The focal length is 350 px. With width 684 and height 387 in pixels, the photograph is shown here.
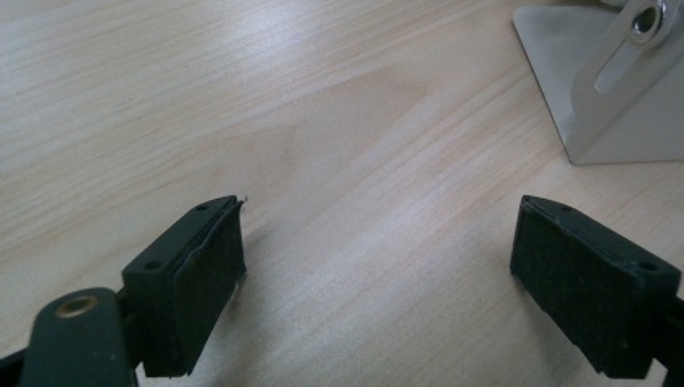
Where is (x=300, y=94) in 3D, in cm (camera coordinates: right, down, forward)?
(-1.6, -3.9, 13.7)

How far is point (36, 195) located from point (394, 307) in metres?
0.121

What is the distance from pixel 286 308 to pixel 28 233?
0.085 meters

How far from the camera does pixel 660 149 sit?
0.113 metres

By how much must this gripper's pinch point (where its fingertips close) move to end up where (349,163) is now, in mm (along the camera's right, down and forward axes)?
(-7, -18, 8)

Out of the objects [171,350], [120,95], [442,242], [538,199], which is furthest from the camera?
[120,95]

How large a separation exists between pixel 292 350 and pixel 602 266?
2.87 inches

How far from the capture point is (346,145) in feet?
0.410

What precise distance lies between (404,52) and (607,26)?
9.4 centimetres

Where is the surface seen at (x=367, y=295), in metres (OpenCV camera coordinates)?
(0.007, 0.029, 0.100)

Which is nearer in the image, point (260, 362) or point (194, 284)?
point (194, 284)

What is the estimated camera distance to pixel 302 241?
0.108 meters

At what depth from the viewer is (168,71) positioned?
5.64 inches

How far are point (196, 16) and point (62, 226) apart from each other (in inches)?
4.22

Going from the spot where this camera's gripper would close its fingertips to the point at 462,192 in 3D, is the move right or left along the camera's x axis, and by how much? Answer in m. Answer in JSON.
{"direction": "right", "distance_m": 0.030}

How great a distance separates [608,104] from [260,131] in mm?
110

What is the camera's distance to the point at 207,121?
130 mm

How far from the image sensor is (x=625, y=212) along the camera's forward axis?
0.113 meters

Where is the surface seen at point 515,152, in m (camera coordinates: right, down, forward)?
(0.061, -0.015, 0.124)

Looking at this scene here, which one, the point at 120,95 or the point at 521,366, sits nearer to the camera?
the point at 521,366

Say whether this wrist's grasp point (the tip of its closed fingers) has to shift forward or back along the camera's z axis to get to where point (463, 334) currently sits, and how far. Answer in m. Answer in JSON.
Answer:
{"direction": "back", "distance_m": 0.019}

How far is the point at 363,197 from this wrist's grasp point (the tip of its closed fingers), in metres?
0.007

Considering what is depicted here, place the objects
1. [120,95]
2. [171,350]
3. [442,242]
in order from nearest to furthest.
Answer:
[171,350] < [442,242] < [120,95]

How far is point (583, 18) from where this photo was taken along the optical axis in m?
0.158

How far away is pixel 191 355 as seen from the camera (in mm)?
63

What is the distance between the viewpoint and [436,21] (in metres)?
0.159

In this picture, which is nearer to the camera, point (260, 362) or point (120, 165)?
point (260, 362)
